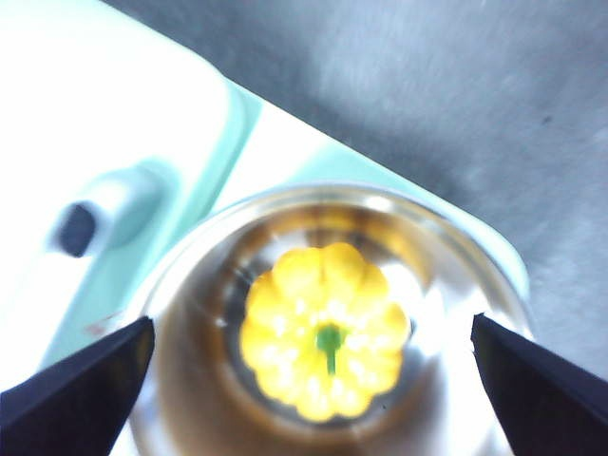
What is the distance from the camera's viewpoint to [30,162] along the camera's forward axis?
195 mm

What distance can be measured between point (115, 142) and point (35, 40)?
0.058 metres

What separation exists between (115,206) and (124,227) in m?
0.013

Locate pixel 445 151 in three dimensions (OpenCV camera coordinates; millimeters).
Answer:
(89, -50, 288)

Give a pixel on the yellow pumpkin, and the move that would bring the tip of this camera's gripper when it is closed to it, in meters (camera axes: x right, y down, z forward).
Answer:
(325, 345), offset (0.005, 0.022, 0.064)

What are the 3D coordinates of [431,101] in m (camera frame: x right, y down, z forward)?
(0.080, -0.083, 0.285)

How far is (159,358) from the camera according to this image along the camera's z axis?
164 millimetres

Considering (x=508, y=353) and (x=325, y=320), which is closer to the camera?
(x=508, y=353)

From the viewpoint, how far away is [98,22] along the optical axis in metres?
0.193

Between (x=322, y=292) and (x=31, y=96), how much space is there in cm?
15.7

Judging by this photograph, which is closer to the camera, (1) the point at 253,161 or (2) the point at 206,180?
(2) the point at 206,180

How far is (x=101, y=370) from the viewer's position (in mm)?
97

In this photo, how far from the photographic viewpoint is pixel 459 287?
6.35 inches

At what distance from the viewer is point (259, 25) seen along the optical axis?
282mm

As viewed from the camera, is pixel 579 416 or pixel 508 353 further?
pixel 508 353

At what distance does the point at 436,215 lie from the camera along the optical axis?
0.143m

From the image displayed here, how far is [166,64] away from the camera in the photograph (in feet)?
0.631

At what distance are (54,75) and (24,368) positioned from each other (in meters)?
0.127
